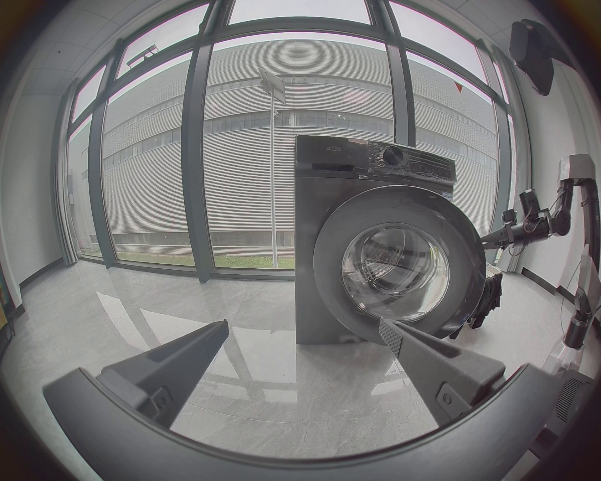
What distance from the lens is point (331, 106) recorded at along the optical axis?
2.948 ft

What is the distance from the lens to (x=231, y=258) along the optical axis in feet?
4.13

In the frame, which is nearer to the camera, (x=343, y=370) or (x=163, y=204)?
(x=343, y=370)

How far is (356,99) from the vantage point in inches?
34.47

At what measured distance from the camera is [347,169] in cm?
43.3

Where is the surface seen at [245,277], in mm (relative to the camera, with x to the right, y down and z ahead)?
(-426, 291, 1227)

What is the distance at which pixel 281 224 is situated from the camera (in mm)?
1167

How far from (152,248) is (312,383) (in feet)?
5.61

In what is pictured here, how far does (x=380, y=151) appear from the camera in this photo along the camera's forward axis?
0.42 m

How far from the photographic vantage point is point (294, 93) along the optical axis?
869 millimetres

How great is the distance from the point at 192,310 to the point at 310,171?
1.03m

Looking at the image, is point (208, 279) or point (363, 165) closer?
point (363, 165)

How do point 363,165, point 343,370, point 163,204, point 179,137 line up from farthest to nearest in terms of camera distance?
point 163,204 > point 179,137 > point 343,370 > point 363,165

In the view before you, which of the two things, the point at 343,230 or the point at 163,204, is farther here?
the point at 163,204

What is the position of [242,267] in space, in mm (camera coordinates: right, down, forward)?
(-468, 227, 1286)

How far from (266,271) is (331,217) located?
0.95 metres

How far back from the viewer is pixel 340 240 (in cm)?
47.3

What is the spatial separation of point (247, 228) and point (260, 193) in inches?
10.90

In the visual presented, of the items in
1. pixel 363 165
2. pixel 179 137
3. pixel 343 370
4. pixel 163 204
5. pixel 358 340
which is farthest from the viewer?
pixel 163 204

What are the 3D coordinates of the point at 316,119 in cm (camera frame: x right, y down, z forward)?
(11.1, -81.1, 93.1)

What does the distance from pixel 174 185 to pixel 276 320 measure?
1.26 metres

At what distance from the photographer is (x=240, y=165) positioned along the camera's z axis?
1036 millimetres

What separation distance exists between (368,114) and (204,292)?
1715 millimetres
